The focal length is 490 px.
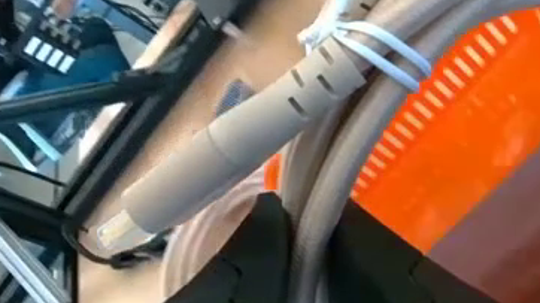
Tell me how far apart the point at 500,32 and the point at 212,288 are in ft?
0.696

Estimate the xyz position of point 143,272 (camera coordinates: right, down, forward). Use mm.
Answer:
(-106, 101, 408)

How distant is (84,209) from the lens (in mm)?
551

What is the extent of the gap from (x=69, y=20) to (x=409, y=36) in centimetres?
189.8

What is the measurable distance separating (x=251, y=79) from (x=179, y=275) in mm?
173

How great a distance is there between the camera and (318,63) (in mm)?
78

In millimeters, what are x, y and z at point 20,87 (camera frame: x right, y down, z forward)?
(-1020, -263, 1945)

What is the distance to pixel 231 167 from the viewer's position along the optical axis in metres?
0.083

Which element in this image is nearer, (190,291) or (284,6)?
(190,291)

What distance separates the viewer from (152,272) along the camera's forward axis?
398mm

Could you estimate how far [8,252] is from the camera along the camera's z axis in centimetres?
49.5

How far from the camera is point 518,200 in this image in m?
0.129

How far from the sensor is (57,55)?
1.773 m

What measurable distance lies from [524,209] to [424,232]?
0.095m

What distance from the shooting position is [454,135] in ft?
0.772

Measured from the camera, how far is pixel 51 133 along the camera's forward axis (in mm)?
2174

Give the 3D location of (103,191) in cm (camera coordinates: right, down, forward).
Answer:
(-18.7, 4.5, 54.4)

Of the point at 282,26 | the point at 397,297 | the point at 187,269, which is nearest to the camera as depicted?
the point at 397,297

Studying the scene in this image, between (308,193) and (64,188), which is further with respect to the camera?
(64,188)

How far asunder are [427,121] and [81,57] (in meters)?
1.837

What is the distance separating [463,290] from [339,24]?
0.044 m

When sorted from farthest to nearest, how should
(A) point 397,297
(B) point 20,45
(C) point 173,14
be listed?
1. (B) point 20,45
2. (C) point 173,14
3. (A) point 397,297
